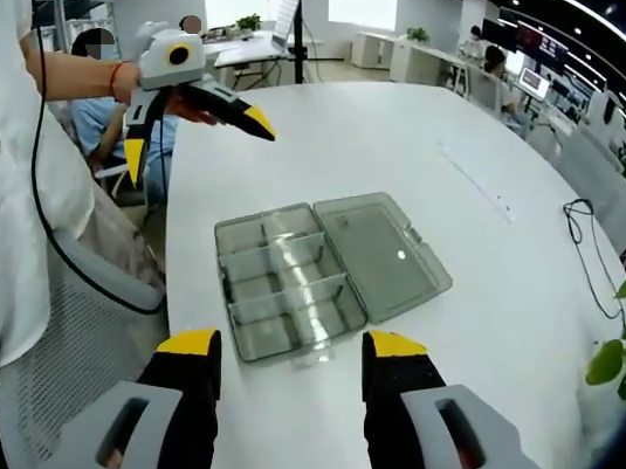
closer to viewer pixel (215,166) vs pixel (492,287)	pixel (492,287)
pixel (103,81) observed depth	19.0 cm
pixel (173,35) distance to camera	16.3 cm
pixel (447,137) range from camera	55.1 cm
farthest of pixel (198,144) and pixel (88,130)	pixel (88,130)
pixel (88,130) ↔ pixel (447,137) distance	124.4 cm
